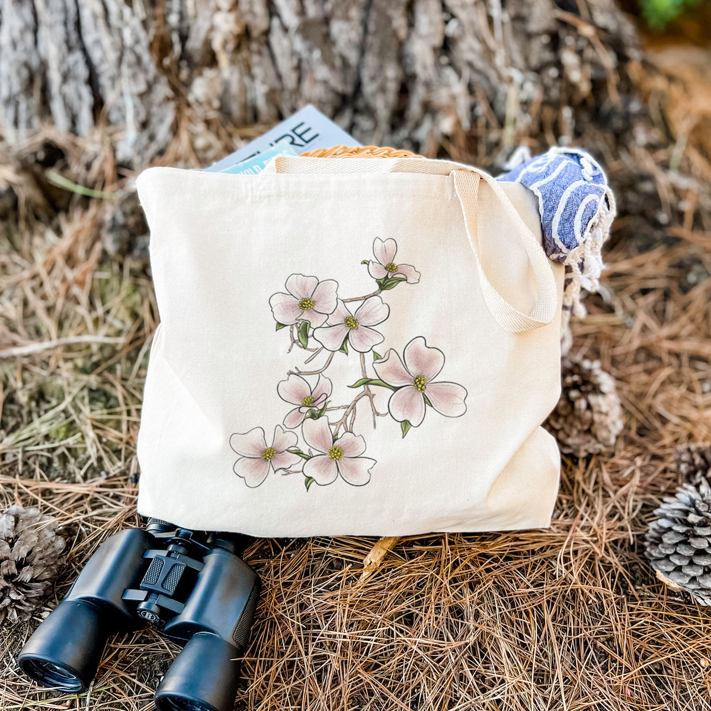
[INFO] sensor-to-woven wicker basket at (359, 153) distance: 785 mm
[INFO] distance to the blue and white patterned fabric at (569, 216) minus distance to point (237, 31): -233 mm
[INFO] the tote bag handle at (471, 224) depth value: 722 mm
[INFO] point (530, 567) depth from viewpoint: 772 mm
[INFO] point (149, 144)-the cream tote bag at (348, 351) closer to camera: The cream tote bag at (348, 351)
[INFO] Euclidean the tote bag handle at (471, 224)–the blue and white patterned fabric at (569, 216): 94 mm
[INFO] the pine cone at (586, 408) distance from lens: 841 mm
